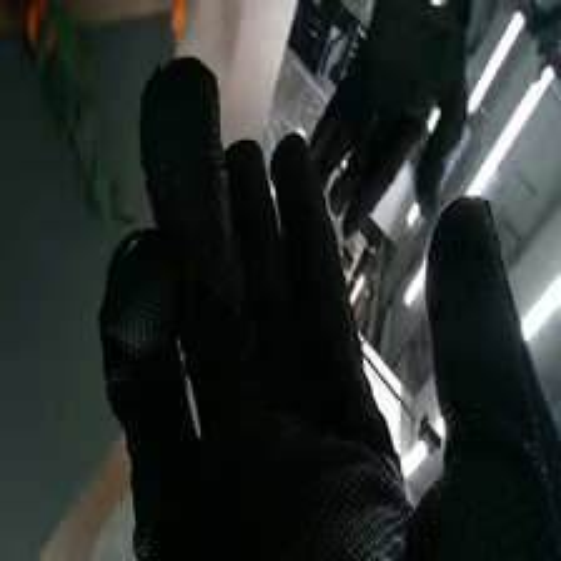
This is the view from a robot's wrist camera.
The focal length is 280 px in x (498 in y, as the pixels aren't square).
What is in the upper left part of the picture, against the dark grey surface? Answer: It is a strand of green leaves that looks like a plant or garland.
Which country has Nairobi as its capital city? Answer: Kenya
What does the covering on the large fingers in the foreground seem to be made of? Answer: Black textured fabric or rubber
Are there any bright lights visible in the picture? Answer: Yes, there are several bright strips of light.
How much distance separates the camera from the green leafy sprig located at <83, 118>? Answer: approx. 0.155 meters
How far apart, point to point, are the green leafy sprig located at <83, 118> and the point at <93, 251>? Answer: approx. 0.055 meters
